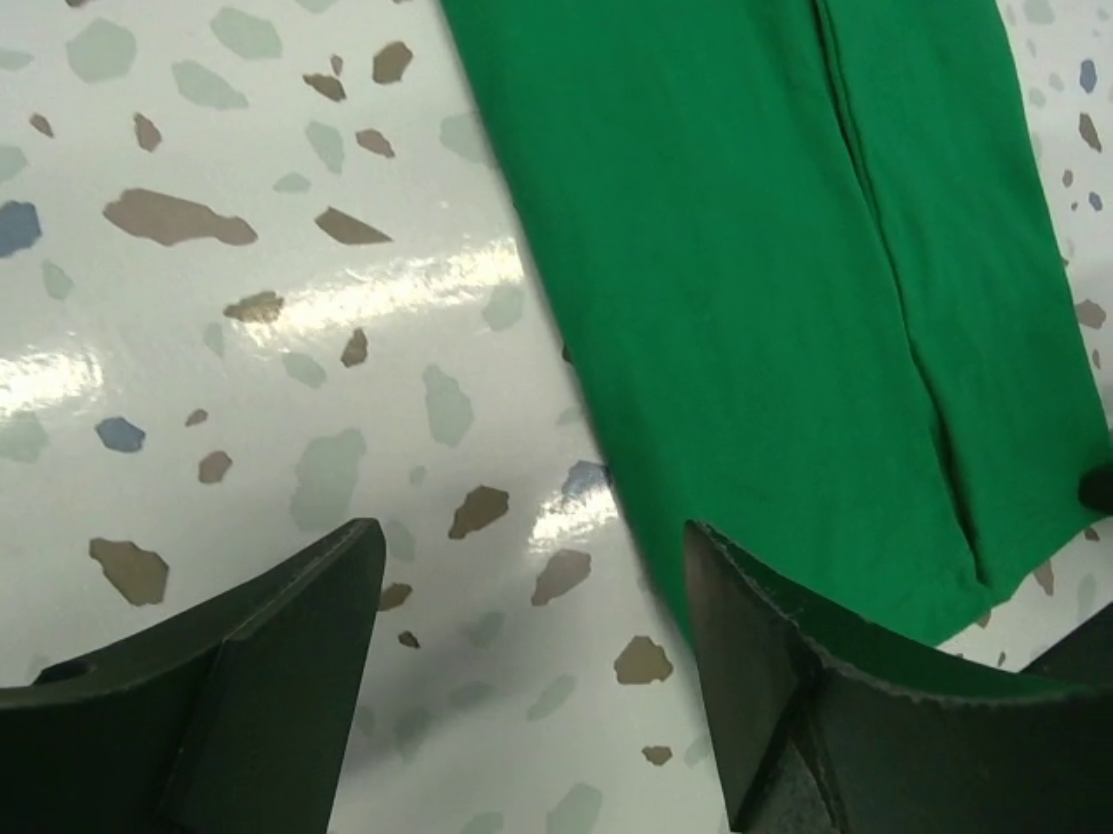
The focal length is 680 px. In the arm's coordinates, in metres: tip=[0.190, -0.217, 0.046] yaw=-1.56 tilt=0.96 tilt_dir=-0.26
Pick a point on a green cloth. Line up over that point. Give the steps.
Green cloth: at (778, 198)
Going straight down, the gripper lands at: (483, 520)
Error right in the image ≈ 0.098 m
Error up in the image ≈ 0.104 m
Image right, in the arm's axes = (cos(yaw), sin(yaw)) = (cos(-1.56), sin(-1.56)) = (0.011, -1.000)
Image up, in the arm's axes = (-sin(yaw), cos(yaw)) = (1.000, 0.011)
Move = error right * image right + error up * image up = 0.098 * (0.011, -1.000) + 0.104 * (1.000, 0.011) = (0.105, -0.097) m
Goal = tip + move = (0.190, -0.217) + (0.105, -0.097) = (0.295, -0.314) m
Distance to move = sqrt(0.105^2 + (-0.097)^2) = 0.143 m
Already lined up (within 0.02 m)? 0.143 >= 0.02, so no
